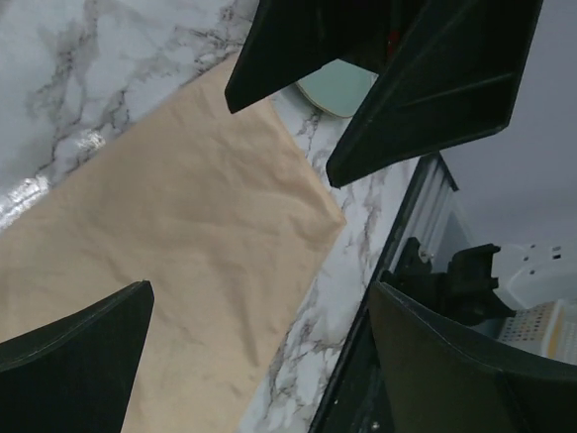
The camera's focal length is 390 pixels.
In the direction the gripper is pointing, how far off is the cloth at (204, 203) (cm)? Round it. 18cm
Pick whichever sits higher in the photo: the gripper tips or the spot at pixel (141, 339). the gripper tips
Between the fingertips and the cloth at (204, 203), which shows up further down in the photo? the fingertips
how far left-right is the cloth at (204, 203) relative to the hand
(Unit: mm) 60mm to the left
